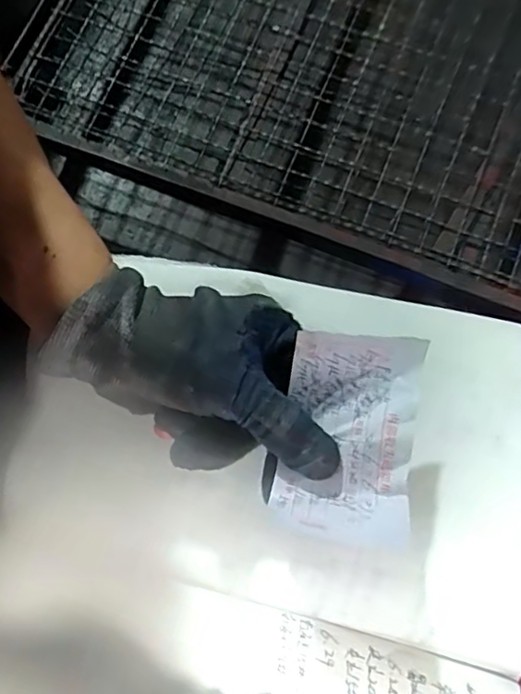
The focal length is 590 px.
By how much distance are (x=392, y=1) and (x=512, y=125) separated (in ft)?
0.760

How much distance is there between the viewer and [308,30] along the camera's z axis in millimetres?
813

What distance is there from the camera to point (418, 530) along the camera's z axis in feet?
1.006

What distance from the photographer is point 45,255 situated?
277mm

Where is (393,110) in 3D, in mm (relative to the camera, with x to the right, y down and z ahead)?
(164, -296, 788)

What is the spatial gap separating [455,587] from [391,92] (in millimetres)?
662

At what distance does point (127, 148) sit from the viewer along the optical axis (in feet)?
2.403

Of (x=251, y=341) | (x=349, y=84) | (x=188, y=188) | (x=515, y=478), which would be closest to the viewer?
(x=251, y=341)

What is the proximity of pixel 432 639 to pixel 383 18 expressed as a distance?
776mm

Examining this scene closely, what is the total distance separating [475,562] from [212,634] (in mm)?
141

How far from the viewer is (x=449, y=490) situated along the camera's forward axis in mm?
310

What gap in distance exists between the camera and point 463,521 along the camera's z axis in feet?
1.002

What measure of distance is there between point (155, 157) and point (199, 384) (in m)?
0.551

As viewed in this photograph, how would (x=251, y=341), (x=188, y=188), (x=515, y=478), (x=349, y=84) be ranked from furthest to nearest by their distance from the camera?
(x=349, y=84), (x=188, y=188), (x=515, y=478), (x=251, y=341)

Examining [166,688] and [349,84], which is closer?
[166,688]

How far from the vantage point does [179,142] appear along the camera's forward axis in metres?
0.771

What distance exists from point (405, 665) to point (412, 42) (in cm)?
75.6

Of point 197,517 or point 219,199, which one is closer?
point 197,517

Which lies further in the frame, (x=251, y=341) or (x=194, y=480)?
(x=194, y=480)

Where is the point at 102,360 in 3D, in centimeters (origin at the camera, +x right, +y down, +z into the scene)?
(-7.4, 0.7, 26.9)

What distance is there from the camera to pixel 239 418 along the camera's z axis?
26.6 centimetres

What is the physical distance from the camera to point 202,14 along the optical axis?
85.7 cm

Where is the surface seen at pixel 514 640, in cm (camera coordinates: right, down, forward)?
(12.3, 14.5, 29.2)
